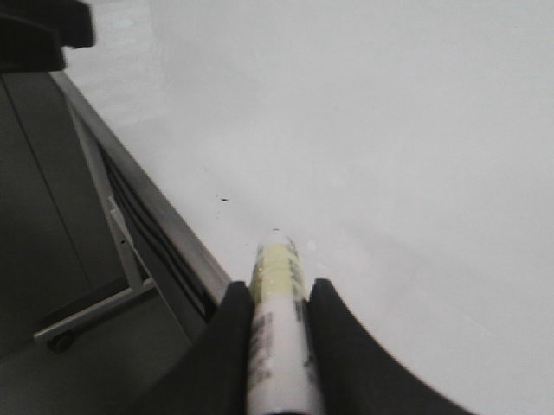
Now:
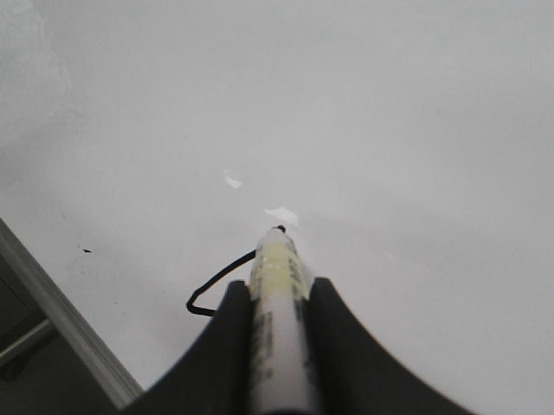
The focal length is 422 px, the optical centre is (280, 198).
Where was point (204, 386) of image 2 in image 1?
on the gripper
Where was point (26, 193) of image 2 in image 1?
[172, 152]
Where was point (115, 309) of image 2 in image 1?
[243, 250]
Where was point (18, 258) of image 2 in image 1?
[157, 202]
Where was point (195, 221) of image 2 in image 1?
[325, 188]
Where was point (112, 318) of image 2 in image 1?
[238, 257]
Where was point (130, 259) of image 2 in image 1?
[262, 212]
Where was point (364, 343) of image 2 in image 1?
on the gripper
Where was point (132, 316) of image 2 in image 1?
hidden
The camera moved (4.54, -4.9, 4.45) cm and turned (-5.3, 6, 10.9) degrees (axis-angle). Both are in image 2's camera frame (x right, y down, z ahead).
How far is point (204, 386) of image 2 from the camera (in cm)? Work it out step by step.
Match in image 1: it moves with the camera, so can't triangulate
Depth by eye ≈ 6.8 cm
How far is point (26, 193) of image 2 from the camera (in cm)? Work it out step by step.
Match in image 1: (172, 152)
Lens distortion: small
Corrected for the turn = (172, 152) rotated by (5.3, -6, -10.9) degrees = (111, 137)
Shift in x = 111 - 26 = 85 px
Pixels from centre = 111 - 280 = -169 px
Depth = (focal length · move right - pixels from centre · move ahead) / shift = (422 · 4.54 - (-169) · 4.45) / 85 = (1915.88 - (-752.05)) / 85 = 2667.93 / 85 = 31.4 cm
